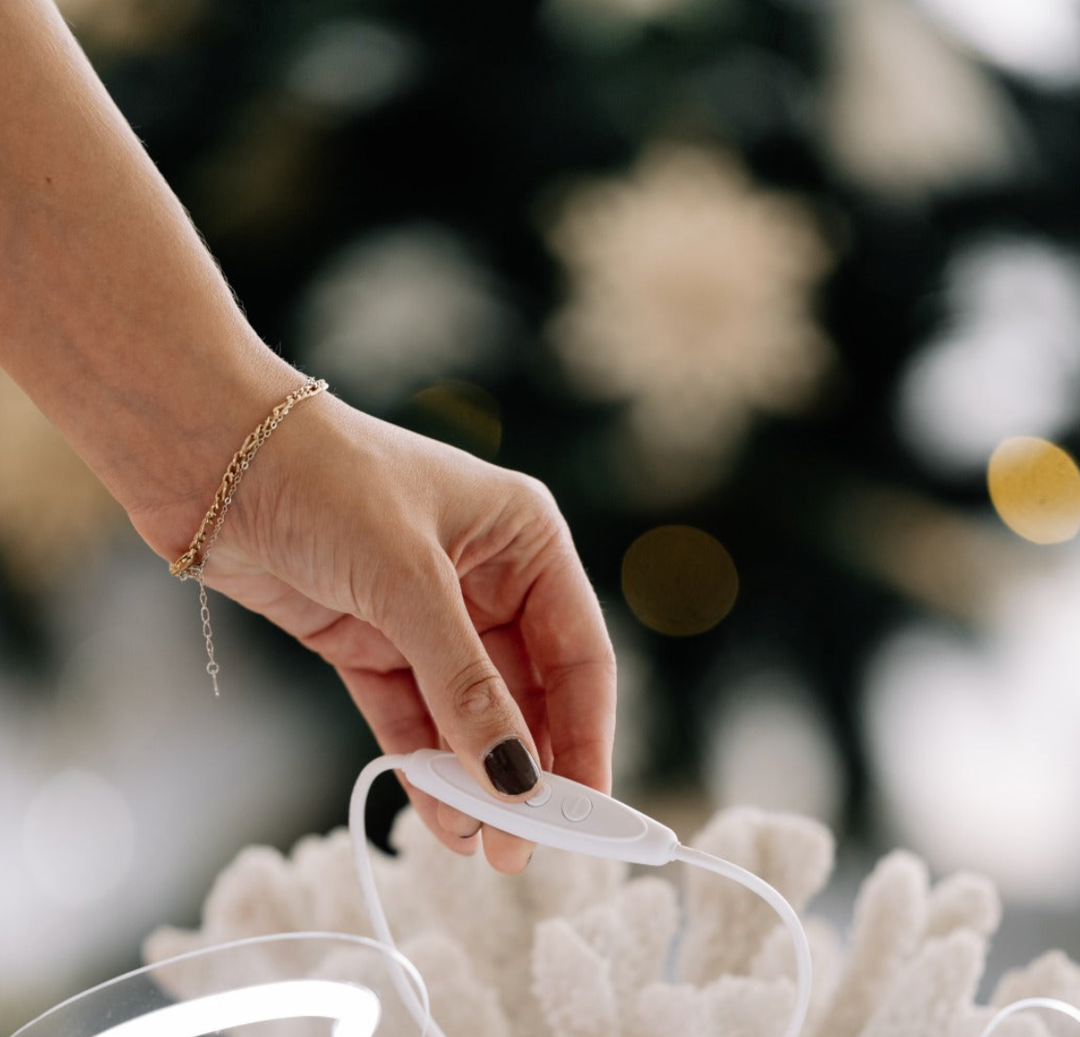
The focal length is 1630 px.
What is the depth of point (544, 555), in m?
0.503
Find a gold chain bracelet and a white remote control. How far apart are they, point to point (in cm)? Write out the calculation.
Gold chain bracelet: at (225, 501), depth ≈ 45.6 cm
White remote control: at (547, 811), depth ≈ 43.4 cm
Offset across the image ≈ 12.3 cm
Depth offset = 45.6 - 43.4 = 2.2 cm
Distance = √(offset across the image² + depth offset²) = √(12.3² + 2.2²) = 12.5 cm
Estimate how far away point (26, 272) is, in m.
0.439
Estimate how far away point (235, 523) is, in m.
0.464
